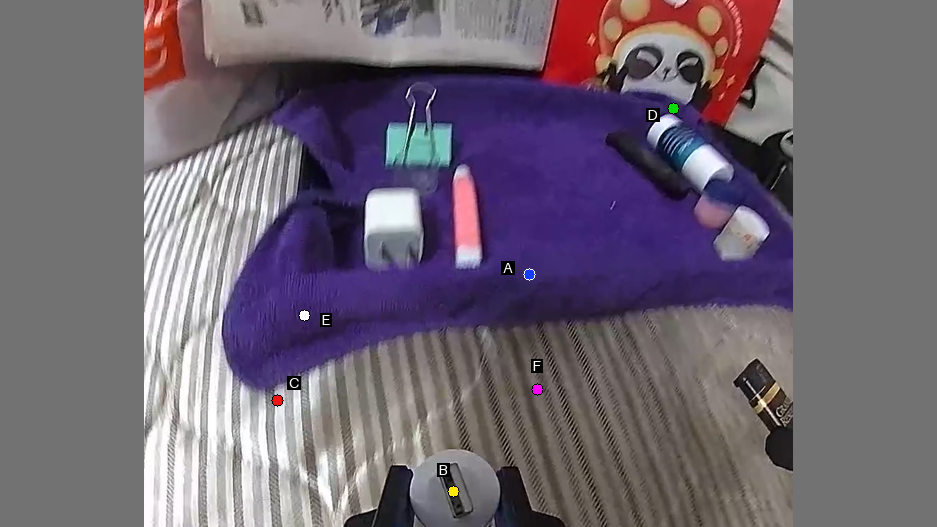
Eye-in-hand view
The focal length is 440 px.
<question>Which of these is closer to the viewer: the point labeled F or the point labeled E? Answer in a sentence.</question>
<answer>The point labeled F and the point labeled E differ in depth, and the closer of them is the point labeled E.</answer>
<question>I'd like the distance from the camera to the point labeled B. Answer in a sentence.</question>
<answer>From the viewpoint of this photo, the point labeled B is 92 millimeters away.</answer>
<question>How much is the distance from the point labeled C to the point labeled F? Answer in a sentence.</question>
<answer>The distance of the point labeled C from the point labeled F is about 113 millimeters.</answer>
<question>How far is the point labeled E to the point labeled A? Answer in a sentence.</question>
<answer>A straight line from the point labeled E to the point labeled A would be 93 millimeters long.</answer>
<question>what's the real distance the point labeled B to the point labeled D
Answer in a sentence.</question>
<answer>The segment joining the point labeled B and the point labeled D has a length of 391 millimeters.</answer>
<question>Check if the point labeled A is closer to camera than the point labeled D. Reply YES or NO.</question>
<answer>YES</answer>
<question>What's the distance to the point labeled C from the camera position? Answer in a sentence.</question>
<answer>The distance from the camera to the point labeled C comes out to 163 millimeters.</answer>
